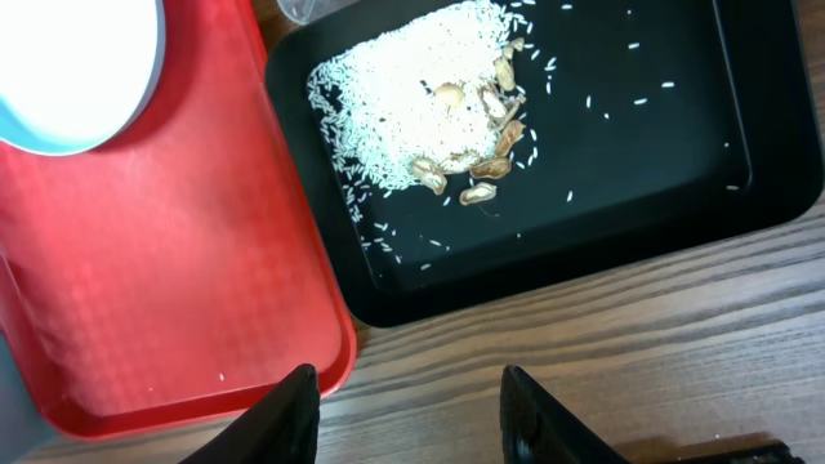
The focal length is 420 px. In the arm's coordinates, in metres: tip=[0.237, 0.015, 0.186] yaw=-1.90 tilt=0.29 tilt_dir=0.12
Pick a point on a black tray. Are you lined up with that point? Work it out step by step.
Black tray: pixel (691, 172)
Spot straight below the gripper: (447, 235)
Gap right in the picture ≈ 0.148 m
Gap up in the picture ≈ 0.043 m
Picture right, in the arm's axes = (cos(yaw), sin(yaw)) = (cos(-1.90), sin(-1.90)) = (-0.323, -0.946)
Picture up, in the arm's axes = (-sin(yaw), cos(yaw)) = (0.946, -0.323)
Move = gap right × picture right + gap up × picture up = 0.148 × (-0.323, -0.946) + 0.043 × (0.946, -0.323) = (-0.007, -0.154) m
Target = tip + move = (0.237, 0.015) + (-0.007, -0.154) = (0.230, -0.139) m
Length of the move = √((-0.007)² + (-0.154)²) = 0.154 m
Lined up (within 0.02 m)? 0.154 ≥ 0.02, so no
